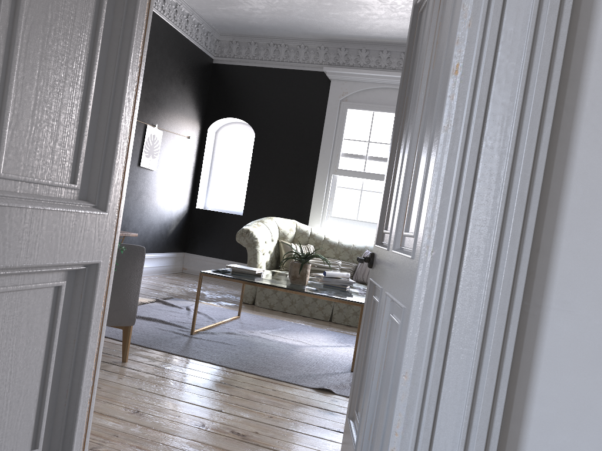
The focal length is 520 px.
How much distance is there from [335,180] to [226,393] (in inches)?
201

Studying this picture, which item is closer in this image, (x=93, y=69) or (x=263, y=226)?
(x=93, y=69)

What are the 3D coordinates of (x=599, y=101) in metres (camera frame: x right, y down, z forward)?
(0.46, -0.21, 0.81)

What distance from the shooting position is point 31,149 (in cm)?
144

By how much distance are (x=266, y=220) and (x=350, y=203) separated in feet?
4.82

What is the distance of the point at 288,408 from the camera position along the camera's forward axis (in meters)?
3.14

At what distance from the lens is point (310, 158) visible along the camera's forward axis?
8.05 metres

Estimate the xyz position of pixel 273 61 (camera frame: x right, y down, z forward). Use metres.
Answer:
(-0.44, -2.74, 8.20)

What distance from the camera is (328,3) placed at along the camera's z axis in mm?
6583

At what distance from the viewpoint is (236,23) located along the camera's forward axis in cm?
778

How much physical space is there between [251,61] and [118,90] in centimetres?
699

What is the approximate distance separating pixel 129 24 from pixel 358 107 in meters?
6.33

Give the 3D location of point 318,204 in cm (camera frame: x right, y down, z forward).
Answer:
(27, -48, 786)

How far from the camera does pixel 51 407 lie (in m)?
1.69

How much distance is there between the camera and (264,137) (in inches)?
325

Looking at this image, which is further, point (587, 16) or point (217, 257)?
point (217, 257)

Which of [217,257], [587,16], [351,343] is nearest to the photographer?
[587,16]

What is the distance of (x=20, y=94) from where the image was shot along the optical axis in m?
1.38

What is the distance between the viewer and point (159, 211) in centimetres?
765

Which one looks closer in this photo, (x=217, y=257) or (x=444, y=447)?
(x=444, y=447)

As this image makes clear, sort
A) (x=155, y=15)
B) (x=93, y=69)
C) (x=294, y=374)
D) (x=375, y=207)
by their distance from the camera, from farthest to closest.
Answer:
(x=375, y=207), (x=155, y=15), (x=294, y=374), (x=93, y=69)

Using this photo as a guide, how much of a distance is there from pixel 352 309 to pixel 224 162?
388cm

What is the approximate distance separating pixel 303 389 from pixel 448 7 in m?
2.58
